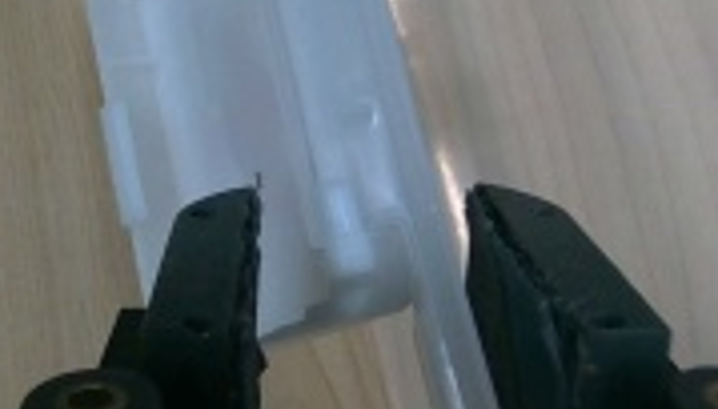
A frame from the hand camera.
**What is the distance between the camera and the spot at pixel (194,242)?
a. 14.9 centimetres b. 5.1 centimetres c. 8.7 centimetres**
c. 8.7 centimetres

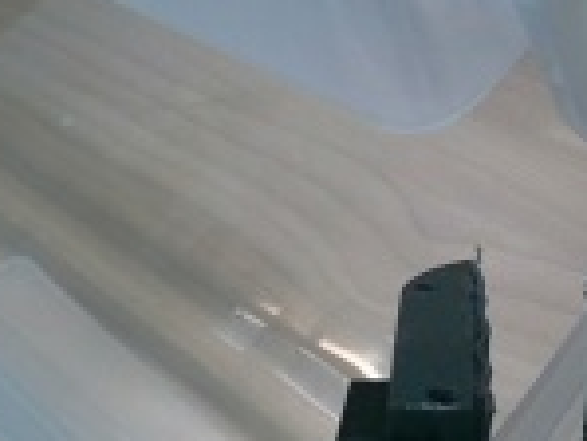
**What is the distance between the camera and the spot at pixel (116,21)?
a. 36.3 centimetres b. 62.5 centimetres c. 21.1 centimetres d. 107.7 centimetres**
a. 36.3 centimetres

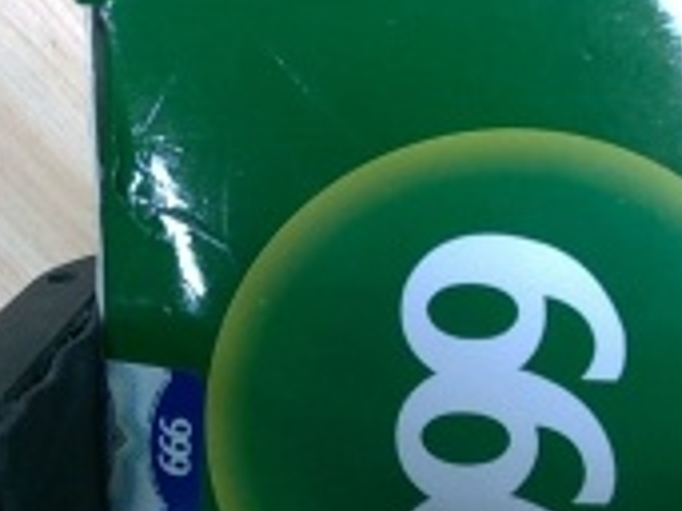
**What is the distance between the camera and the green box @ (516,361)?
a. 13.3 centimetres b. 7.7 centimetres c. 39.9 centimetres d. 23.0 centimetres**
b. 7.7 centimetres

